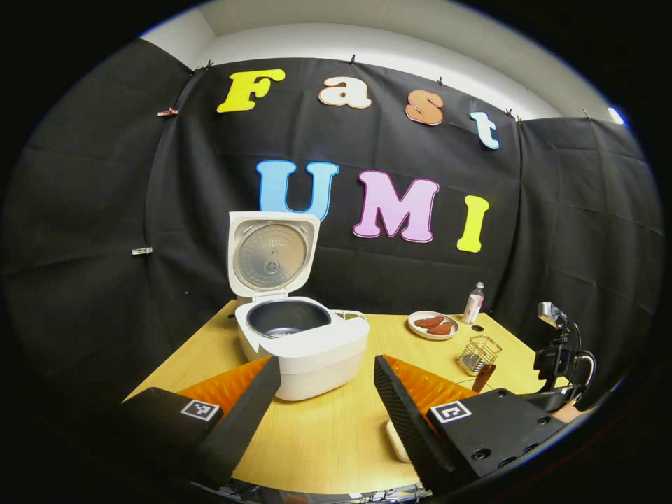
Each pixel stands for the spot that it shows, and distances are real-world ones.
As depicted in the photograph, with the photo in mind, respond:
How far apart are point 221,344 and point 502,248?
1.34 m

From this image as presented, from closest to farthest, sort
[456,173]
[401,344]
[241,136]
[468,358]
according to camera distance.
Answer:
[468,358]
[401,344]
[241,136]
[456,173]

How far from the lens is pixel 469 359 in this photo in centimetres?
48.8

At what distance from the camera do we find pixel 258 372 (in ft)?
0.39

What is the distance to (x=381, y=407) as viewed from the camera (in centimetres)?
35.9

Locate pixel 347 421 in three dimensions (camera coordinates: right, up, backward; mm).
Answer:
(28, -375, -318)

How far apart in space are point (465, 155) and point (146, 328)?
1761 millimetres

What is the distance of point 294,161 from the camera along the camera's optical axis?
0.83 metres

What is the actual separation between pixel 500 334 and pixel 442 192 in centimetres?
74.5

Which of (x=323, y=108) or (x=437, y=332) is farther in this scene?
(x=323, y=108)

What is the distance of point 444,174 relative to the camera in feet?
2.85

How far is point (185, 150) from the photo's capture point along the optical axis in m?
0.74

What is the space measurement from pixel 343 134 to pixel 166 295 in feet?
3.74

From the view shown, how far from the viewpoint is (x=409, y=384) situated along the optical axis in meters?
0.10

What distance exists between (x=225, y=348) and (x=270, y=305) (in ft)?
0.66

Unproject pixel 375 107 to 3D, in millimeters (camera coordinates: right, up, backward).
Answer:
(188, 746, -806)

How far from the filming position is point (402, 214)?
89.9cm

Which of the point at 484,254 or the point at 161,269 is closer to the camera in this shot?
the point at 161,269

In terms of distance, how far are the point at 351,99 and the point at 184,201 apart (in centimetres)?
90.7

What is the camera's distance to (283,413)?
324mm

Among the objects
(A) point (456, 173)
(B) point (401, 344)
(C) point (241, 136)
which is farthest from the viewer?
(A) point (456, 173)

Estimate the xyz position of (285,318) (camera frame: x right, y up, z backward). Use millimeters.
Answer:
(-139, -210, -589)

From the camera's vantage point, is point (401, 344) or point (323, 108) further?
point (323, 108)
